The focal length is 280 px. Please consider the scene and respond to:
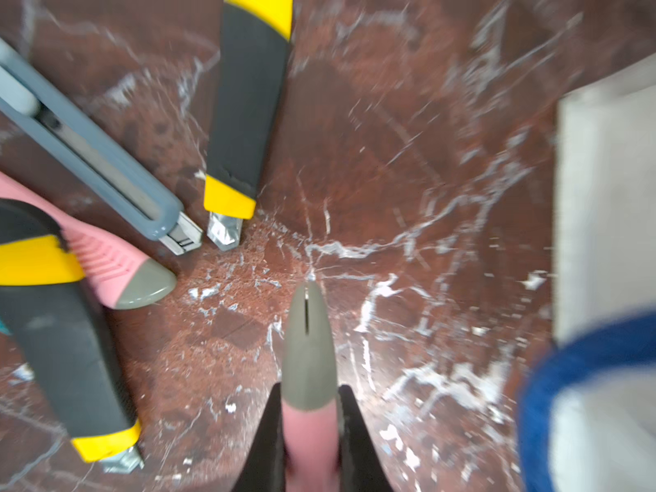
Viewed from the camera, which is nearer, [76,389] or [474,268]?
[76,389]

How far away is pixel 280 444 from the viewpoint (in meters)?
0.06

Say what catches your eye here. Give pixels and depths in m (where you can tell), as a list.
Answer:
- grey cutter (69, 141): 0.149 m
- marble table (397, 171): 0.180 m
- art knife (308, 341)

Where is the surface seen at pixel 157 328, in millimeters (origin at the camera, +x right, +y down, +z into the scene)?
(-106, 48, 168)

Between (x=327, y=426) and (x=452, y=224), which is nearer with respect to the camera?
(x=327, y=426)

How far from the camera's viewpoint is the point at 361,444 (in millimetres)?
64

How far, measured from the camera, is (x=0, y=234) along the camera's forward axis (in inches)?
4.77

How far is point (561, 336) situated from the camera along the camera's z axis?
19.7cm

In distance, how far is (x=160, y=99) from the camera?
0.530 ft

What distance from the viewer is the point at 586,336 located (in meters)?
0.19

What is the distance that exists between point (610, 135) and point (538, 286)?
103 millimetres

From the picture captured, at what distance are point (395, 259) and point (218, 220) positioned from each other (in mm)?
113

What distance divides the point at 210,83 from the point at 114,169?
7.3 cm

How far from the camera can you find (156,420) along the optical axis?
171 mm

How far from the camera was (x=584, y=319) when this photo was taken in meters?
0.19

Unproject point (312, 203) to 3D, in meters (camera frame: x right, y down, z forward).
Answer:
(-0.010, -0.025, 0.175)

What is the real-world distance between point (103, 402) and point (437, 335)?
205 millimetres
